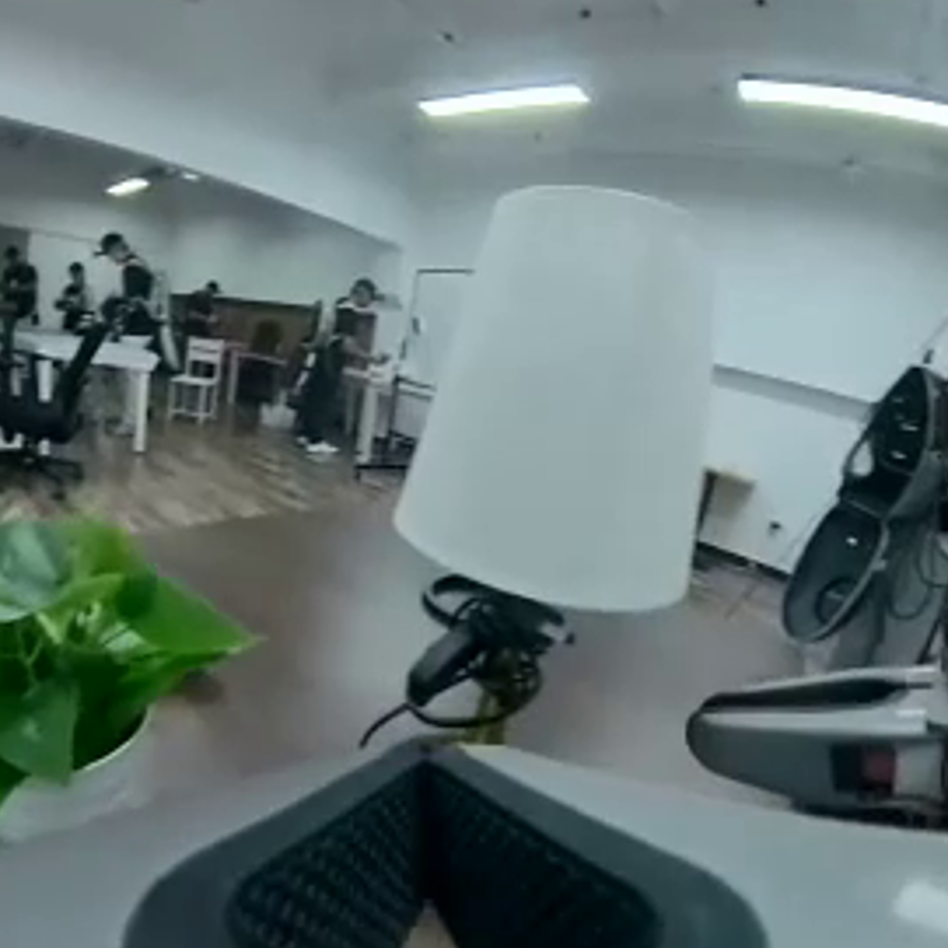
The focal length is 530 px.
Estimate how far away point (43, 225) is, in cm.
336.8
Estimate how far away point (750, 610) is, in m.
2.718
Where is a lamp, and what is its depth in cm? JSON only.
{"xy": [557, 411], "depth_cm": 20.6}
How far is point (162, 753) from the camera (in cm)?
32.5
